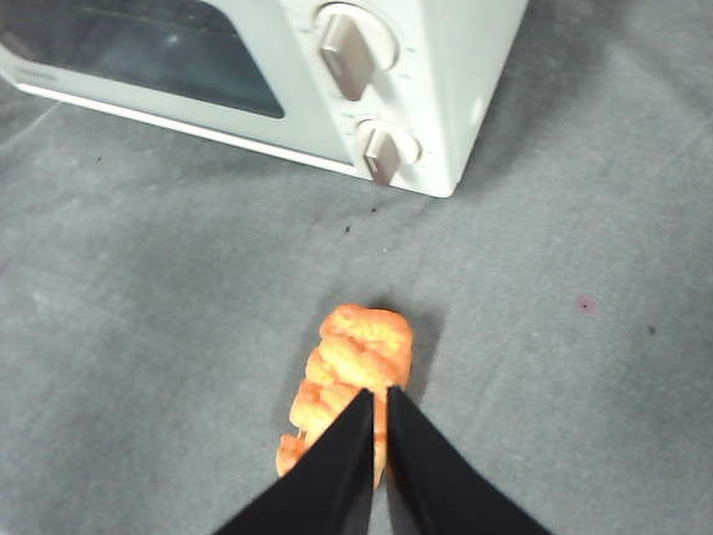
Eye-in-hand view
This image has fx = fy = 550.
### In this picture, how far from the camera is the bread near (x=349, y=367)?
a. 138.3 cm
b. 64.5 cm
c. 14.0 cm
d. 30.1 cm
d

### In this picture, how far from the camera is the surface at (x=548, y=305)?
a. 11.4 cm
b. 32.7 cm
c. 19.3 cm
b

### In this picture, how far from the camera is the surface at (x=212, y=422)?
a. 34.6 cm
b. 56.9 cm
c. 21.1 cm
a

### In this picture, how far from the camera is the surface at (x=134, y=83)?
a. 18.4 cm
b. 38.0 cm
b

### In this picture, how far from the camera is the surface at (x=94, y=59)?
a. 9.8 cm
b. 37.4 cm
c. 19.1 cm
b

### In this picture, how far from the camera is the surface at (x=616, y=373)?
a. 78.6 cm
b. 30.5 cm
c. 126.2 cm
d. 49.0 cm
b

### Please give distance of the surface at (x=94, y=59) from the surface at (x=134, y=83).
a. 7.2 cm
b. 2.8 cm
c. 11.5 cm
d. 4.5 cm
b

